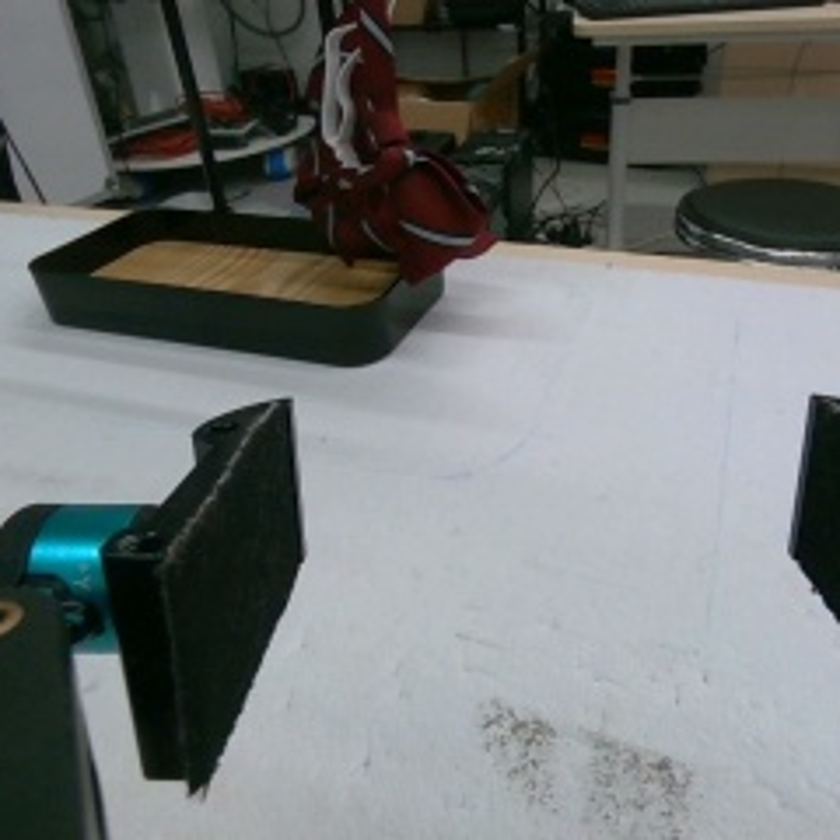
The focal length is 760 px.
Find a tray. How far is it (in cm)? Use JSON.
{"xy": [236, 306], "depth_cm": 34.0}
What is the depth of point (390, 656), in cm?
20.8
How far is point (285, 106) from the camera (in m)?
3.104
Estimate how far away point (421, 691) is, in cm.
19.8
